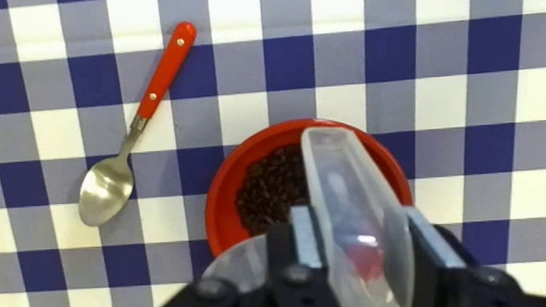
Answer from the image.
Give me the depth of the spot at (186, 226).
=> Approx. 54cm
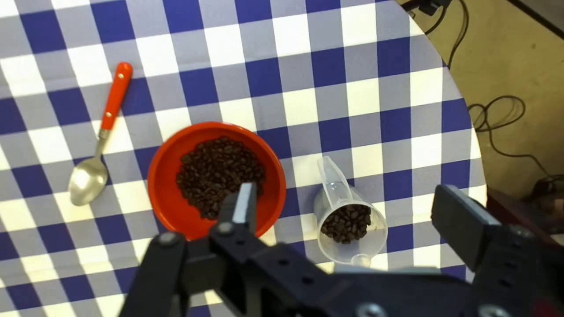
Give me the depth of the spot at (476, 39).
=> Approx. 117cm
